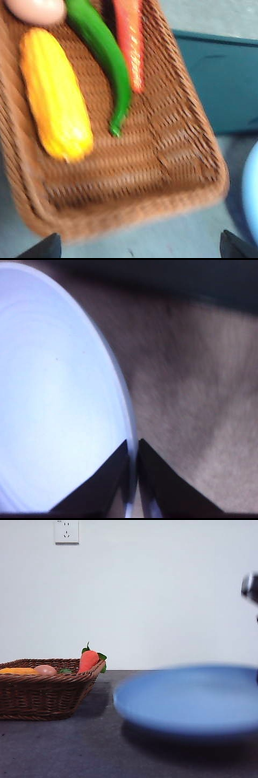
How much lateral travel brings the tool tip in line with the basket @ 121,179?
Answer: 21 mm left
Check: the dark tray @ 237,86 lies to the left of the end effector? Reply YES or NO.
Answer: NO
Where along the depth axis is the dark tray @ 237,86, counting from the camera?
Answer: around 468 mm
